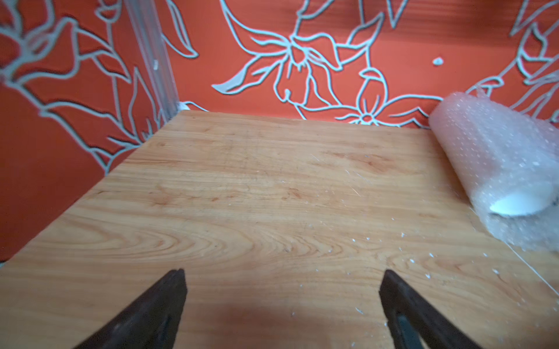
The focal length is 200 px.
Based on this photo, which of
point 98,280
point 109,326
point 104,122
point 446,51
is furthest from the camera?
point 446,51

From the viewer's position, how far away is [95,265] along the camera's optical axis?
19.8 centimetres

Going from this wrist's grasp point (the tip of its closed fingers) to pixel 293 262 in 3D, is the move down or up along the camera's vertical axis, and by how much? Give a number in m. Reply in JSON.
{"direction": "down", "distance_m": 0.043}

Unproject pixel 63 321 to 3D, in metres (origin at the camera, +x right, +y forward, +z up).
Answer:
(-0.182, 0.163, -0.119)

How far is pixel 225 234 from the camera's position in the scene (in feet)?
0.763

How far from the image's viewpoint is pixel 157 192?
0.918 ft

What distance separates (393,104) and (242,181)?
1.340 ft

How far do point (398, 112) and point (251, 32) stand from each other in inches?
15.20

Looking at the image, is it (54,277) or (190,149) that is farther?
(190,149)

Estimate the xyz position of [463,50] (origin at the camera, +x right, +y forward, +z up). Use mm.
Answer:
(378, 406, 233)

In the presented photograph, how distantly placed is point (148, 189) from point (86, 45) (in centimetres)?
23.4

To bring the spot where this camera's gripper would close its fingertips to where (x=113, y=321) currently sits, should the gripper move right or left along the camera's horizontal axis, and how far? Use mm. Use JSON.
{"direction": "left", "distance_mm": 56}

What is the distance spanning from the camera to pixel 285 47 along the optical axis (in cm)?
42.6

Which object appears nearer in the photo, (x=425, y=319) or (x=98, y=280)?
(x=425, y=319)

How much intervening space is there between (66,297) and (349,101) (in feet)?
1.775

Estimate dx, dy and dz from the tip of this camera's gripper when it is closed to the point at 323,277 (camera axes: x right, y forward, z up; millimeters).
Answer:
(42, 104, -52)

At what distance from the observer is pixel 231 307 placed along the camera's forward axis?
17.6cm

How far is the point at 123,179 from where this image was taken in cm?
29.9

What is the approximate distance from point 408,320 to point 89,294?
254 mm

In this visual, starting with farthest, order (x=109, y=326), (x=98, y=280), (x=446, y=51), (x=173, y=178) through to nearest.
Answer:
1. (x=446, y=51)
2. (x=173, y=178)
3. (x=98, y=280)
4. (x=109, y=326)

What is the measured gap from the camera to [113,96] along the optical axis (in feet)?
1.156

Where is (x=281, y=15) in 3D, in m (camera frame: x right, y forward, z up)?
(-0.001, 0.395, 0.292)

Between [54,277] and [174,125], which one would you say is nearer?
[54,277]

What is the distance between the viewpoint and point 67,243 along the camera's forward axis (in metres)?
0.216

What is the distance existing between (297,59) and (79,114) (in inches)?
15.80

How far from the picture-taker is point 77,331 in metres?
0.158

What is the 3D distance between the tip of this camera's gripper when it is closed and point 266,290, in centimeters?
11.0
